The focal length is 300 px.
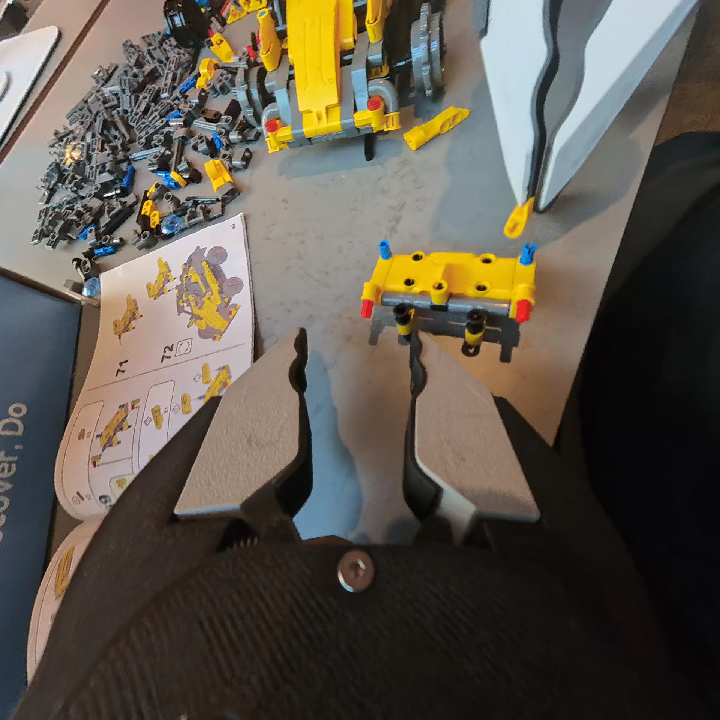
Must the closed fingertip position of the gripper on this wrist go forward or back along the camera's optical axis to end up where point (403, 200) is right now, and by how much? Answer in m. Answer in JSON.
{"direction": "forward", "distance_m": 0.028}

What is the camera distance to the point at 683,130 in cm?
79.6

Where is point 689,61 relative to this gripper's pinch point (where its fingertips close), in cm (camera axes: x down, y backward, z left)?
(-81.3, -68.6, -91.3)

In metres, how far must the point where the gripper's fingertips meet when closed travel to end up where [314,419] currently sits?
0.053

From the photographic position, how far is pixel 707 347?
129 mm

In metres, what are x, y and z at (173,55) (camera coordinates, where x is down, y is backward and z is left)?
(-0.279, -0.277, 0.171)

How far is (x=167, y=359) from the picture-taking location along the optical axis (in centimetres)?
19.0

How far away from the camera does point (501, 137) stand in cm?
12.7

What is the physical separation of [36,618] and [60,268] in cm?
25.0

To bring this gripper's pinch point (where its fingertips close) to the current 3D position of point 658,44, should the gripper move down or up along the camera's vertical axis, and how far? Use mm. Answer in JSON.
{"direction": "up", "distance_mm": 83}

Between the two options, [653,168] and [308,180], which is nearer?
[308,180]

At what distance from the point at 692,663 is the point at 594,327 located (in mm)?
184

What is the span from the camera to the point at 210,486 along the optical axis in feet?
0.219

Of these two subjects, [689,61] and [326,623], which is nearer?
[326,623]

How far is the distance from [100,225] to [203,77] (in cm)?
15.7

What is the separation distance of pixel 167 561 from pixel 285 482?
2.4 centimetres

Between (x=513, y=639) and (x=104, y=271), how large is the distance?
318 mm

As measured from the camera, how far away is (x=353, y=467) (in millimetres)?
149

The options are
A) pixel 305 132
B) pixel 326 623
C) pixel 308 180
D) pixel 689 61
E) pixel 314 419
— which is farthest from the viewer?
pixel 689 61

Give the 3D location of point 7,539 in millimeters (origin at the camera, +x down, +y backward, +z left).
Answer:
(99, -166, 193)

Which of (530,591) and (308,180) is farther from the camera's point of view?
(308,180)

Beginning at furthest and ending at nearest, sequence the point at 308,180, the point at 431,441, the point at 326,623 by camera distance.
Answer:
the point at 308,180 → the point at 431,441 → the point at 326,623

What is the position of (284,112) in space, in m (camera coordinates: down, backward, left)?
(-0.151, -0.184, 0.046)

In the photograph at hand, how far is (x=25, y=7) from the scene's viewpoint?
6.084 ft

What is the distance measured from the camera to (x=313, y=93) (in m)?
0.171

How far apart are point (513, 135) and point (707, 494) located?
166mm

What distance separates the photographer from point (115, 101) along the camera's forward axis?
11.08 inches
